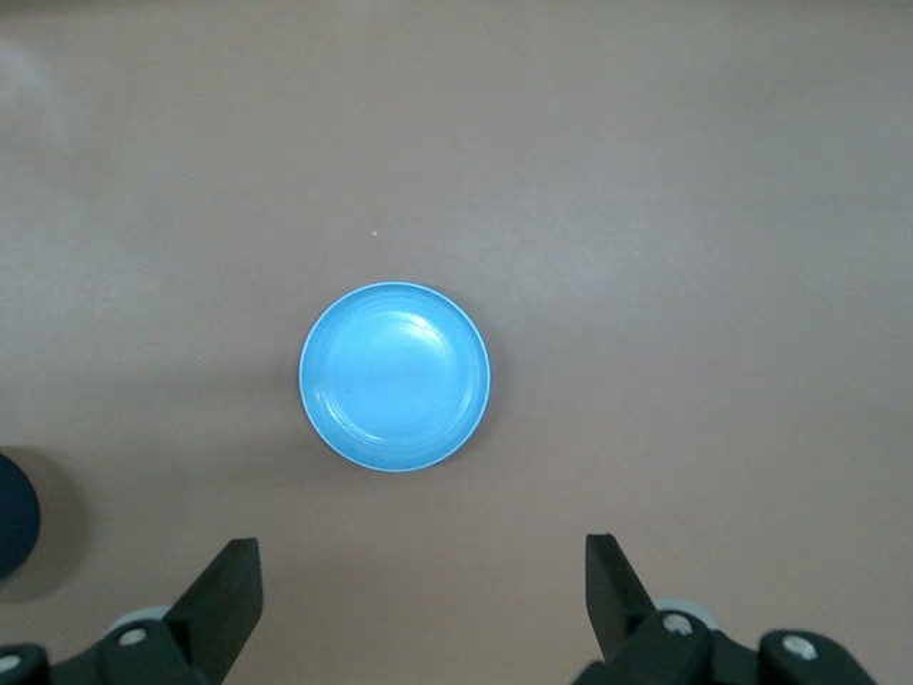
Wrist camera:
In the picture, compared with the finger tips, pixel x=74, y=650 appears lower.
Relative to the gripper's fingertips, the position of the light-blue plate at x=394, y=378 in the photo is higher.
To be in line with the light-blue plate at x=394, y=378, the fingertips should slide 5.5 cm left.
